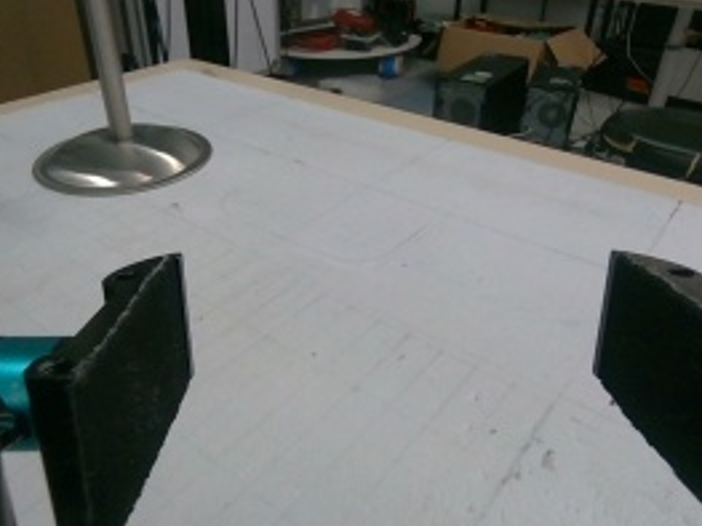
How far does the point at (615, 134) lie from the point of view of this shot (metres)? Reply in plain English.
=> Its depth is about 1.19 m.
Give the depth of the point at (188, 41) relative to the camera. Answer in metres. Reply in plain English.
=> The depth is 1.49 m.
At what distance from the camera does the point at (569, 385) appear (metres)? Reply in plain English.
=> 0.28 m from the camera.
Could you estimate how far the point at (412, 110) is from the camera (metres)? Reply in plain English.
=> I'd say 2.59 m.
